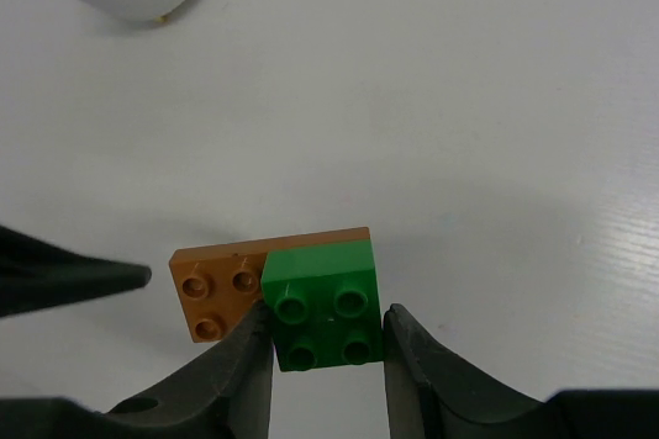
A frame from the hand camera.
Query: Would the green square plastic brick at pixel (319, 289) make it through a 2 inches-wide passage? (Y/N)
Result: Y.
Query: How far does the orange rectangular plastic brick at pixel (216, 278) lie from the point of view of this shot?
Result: 5.8 inches.
